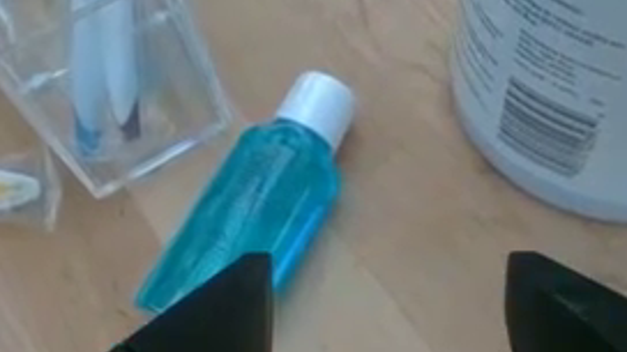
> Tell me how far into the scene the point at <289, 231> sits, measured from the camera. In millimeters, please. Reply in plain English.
The point at <289, 231> is at a depth of 226 millimeters.
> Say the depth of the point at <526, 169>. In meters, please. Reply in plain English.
The distance between the lens and the point at <526, 169> is 0.213 meters.
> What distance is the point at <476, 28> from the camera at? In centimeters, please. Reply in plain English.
The point at <476, 28> has a depth from the camera of 18.6 centimeters.
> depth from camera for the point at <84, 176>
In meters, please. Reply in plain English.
From the viewpoint of this photo, the point at <84, 176> is 0.253 meters away.
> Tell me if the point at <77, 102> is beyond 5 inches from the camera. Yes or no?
yes
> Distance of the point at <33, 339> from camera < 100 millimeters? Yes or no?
no
